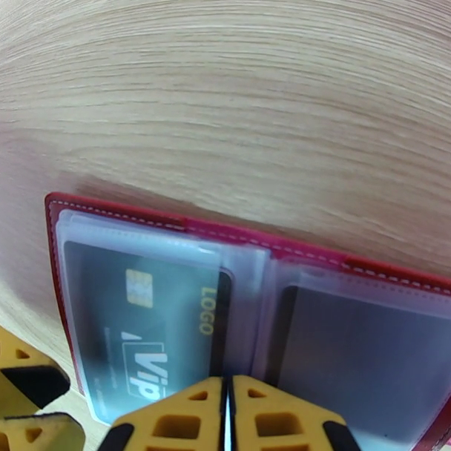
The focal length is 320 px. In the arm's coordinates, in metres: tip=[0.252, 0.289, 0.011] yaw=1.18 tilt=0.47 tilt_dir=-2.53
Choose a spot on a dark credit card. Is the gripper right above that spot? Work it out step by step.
Dark credit card: at (139, 318)
Going straight down, the gripper lands at: (239, 377)
Offset right in the image ≈ -0.028 m
Offset up in the image ≈ 0.022 m
Image right, in the arm's axes = (cos(yaw), sin(yaw)) = (cos(1.18), sin(1.18)) = (0.381, 0.925)
Image up, in the arm's axes = (-sin(yaw), cos(yaw)) = (-0.925, 0.381)
Move = offset right × image right + offset up × image up = -0.028 × (0.381, 0.925) + 0.022 × (-0.925, 0.381) = (-0.031, -0.018) m
Goal = tip + move = (0.252, 0.289) + (-0.031, -0.018) = (0.221, 0.271) m
Length of the move = √((-0.031)² + (-0.018)²) = 0.036 m
Lined up (within 0.02 m)? 0.036 ≥ 0.02, so no
